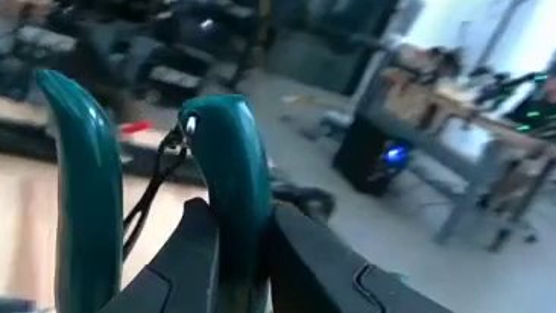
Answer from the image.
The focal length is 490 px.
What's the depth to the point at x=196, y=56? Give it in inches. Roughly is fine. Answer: 19 in.
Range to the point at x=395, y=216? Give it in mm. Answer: The camera is 3639 mm from the point at x=395, y=216.
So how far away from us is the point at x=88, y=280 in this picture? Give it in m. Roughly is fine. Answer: I'd say 0.10 m.
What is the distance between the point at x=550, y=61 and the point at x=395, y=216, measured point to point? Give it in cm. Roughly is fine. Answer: About 217 cm.
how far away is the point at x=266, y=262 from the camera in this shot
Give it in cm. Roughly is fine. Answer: Close to 10 cm.
